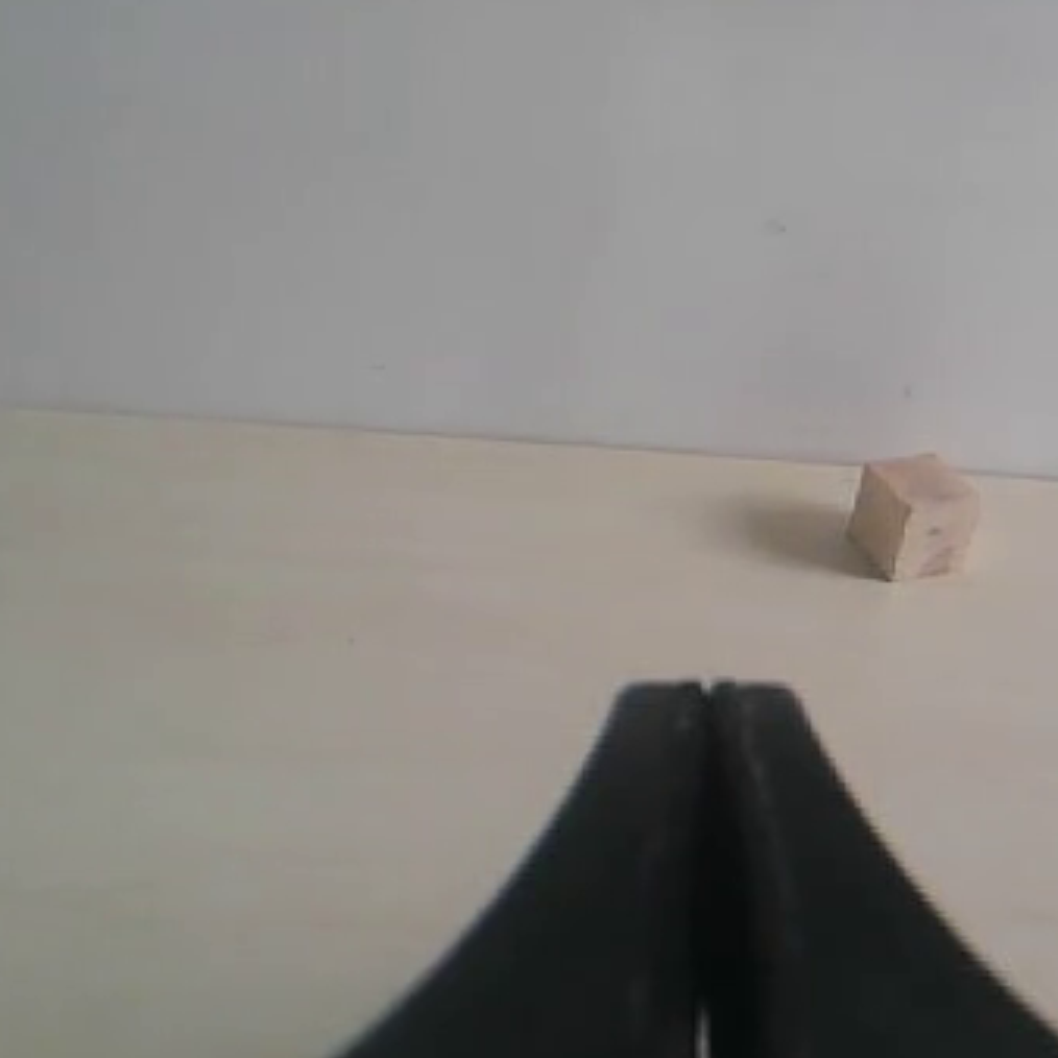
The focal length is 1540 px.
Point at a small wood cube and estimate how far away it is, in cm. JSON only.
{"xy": [915, 511], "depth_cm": 67.0}
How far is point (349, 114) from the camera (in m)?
0.647
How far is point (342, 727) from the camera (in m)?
0.558
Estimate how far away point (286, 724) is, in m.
0.556
